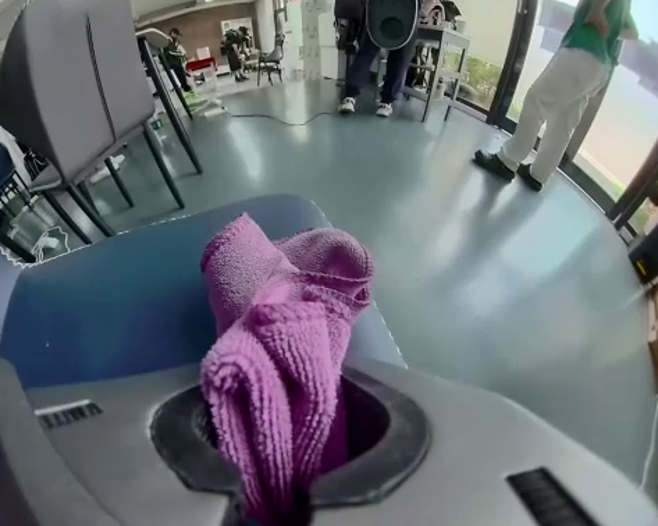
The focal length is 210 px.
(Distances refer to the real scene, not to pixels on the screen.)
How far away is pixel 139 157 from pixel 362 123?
1.700 meters

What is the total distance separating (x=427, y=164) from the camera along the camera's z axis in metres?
1.099

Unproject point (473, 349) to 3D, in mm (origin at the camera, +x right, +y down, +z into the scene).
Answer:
(434, 261, 562)

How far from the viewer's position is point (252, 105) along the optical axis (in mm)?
1617

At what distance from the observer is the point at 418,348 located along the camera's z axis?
560mm

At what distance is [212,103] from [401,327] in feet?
8.498

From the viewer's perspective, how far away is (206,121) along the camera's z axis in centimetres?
137.0

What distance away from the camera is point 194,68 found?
2.630m

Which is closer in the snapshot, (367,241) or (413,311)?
(413,311)

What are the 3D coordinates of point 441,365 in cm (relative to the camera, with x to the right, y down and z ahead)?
(31.5, 28.2, 53.6)

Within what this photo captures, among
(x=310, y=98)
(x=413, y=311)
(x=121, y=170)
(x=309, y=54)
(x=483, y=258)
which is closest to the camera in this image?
(x=413, y=311)

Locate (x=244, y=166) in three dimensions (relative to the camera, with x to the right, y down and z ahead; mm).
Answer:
(-442, -515, 981)

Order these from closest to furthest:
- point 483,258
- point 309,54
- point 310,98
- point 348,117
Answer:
point 483,258 < point 348,117 < point 310,98 < point 309,54

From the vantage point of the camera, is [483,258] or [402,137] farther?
[402,137]

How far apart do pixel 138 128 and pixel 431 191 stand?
4.020ft

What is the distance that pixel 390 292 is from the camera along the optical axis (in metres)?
0.648

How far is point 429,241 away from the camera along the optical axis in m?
0.774

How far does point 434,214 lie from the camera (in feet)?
2.825

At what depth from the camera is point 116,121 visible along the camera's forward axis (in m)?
0.303

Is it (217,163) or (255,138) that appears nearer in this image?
(217,163)

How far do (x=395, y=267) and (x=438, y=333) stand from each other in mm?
242

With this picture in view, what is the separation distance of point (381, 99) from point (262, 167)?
1.358 m

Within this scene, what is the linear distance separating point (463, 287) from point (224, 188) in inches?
41.74
